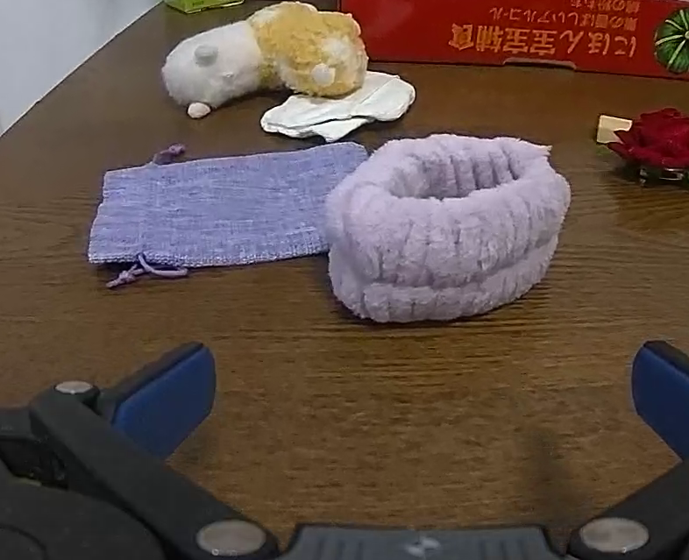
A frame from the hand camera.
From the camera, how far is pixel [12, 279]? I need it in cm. About 27.0 cm.
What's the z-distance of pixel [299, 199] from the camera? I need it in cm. About 31.7 cm.
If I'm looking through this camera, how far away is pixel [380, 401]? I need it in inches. About 8.5 in.
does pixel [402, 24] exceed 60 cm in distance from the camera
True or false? False.
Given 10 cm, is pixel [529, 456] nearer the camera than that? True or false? False.
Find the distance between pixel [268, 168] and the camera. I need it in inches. About 13.3 in.
